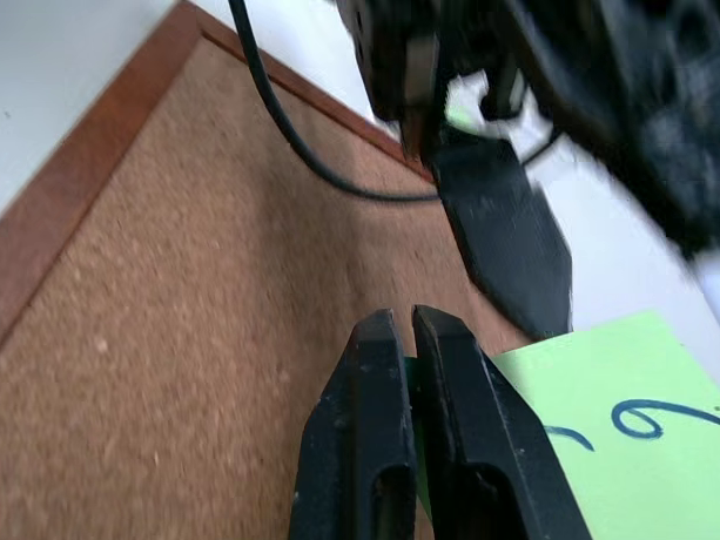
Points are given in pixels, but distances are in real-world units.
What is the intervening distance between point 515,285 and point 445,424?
5.0 cm

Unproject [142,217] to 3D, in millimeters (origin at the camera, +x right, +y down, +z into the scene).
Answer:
(-73, -17, 155)

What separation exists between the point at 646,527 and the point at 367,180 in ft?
0.68

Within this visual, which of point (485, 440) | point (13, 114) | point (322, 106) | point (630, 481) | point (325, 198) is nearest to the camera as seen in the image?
point (485, 440)

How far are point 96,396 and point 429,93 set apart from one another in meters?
0.12

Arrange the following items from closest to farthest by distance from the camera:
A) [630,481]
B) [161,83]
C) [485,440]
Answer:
1. [485,440]
2. [630,481]
3. [161,83]

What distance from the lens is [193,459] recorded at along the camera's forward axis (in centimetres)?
12.7

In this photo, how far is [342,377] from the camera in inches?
3.02

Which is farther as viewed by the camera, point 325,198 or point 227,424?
point 325,198

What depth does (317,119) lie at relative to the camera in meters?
0.26

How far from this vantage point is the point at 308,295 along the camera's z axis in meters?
0.18

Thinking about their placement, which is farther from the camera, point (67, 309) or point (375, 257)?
point (375, 257)

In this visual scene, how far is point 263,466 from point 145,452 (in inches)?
1.36

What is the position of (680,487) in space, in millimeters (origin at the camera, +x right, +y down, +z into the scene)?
(58, 39, 83)

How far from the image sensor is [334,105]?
274 millimetres

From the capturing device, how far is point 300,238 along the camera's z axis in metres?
0.20

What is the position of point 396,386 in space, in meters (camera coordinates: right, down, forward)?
(0.006, 0.018, 0.071)

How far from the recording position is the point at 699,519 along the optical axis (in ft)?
0.26

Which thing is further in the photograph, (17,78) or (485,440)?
(17,78)

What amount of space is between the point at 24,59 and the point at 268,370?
137 millimetres

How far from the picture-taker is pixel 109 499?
0.362 ft

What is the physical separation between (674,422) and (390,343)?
6.1 cm

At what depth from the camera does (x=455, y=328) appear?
0.284 ft
